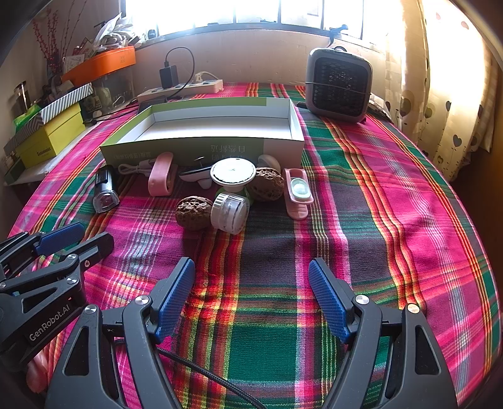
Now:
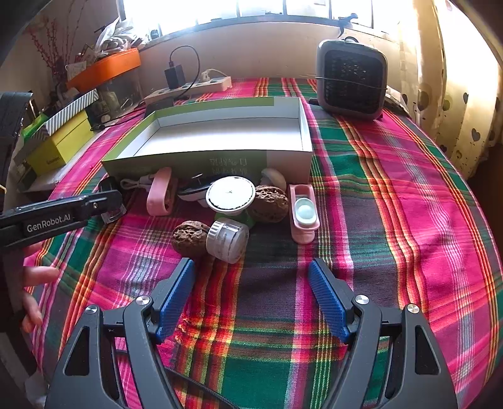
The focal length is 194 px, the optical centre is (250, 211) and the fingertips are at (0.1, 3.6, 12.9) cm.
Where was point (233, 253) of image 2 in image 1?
[237, 223]
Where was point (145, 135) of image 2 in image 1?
[142, 126]
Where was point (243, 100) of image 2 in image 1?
[237, 99]
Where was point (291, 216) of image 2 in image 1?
[286, 194]
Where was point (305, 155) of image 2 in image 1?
[299, 144]
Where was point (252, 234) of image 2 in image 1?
[252, 211]
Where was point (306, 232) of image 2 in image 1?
[301, 208]
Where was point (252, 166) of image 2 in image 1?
[249, 153]
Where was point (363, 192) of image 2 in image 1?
[349, 180]
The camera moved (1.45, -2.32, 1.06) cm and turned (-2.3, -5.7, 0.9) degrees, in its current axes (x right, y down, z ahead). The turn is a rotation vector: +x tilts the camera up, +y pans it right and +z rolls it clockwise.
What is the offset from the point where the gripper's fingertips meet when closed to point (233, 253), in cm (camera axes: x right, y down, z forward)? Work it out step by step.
In image 1: (237, 223)
Lens distortion: small
With the camera's turn undone = (237, 223) rotated by (2.3, 5.7, -0.9) degrees = (256, 215)
Parallax in y = 215 - 253 = -38 px
Pixels from centre = 215 - 211 = 4 px
Depth = (focal length * move down - pixels from centre * move ahead) / parallax = (194 * (-2.32) - 4 * 1.06) / (-38) = (-450.08 - 4.24) / (-38) = -454.32 / (-38) = 12.0 cm
Right of the camera = (x - centre x) * depth / focal length = (233 - 250) * 12.0 / 194 = -1.1 cm
Down from the camera = (y - centre y) * depth / focal length = (253 - 211) * 12.0 / 194 = 2.6 cm
From the fingertips = (right, down, depth) - fingertips = (-1.1, 2.6, 12.0) - (0.1, 3.6, 12.9) = (-1.2, -1.0, -0.9) cm
Would closing now pinch that exact spot? maybe
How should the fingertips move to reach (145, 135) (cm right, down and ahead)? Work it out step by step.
In image 1: (142, 126)
Lens distortion: too large to triangulate
Depth ~ 25.9 cm
Right of the camera ~ -16.7 cm
Down from the camera ~ -12.1 cm
From the fingertips = (right, down, depth) - fingertips = (-16.7, -12.1, 25.9) - (0.1, 3.6, 12.9) = (-16.8, -15.7, 13.0) cm
Would closing now pinch that exact spot? no
